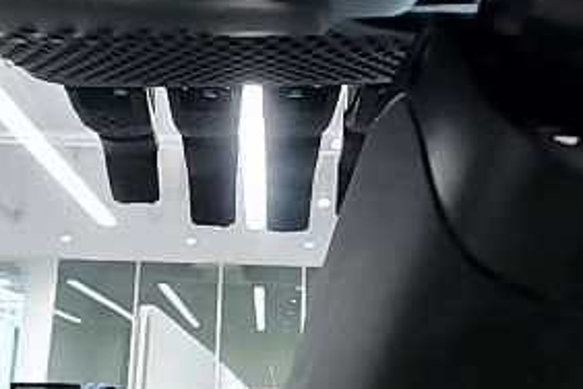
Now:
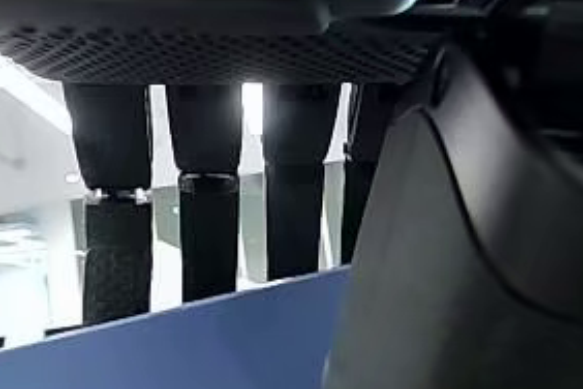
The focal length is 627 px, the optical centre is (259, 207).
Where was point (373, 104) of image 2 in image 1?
on the gripper
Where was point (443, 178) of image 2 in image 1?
on the gripper
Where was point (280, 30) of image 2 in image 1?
on the gripper
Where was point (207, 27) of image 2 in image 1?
on the gripper
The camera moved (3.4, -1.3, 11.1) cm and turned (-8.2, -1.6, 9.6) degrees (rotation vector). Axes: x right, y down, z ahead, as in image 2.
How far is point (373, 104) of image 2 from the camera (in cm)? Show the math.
Same point in image 1: it moves with the camera, so can't triangulate
Depth by eye ~ 9.8 cm
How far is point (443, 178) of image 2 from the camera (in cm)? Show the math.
Same point in image 1: it moves with the camera, so can't triangulate
Depth by eye ~ 6.0 cm
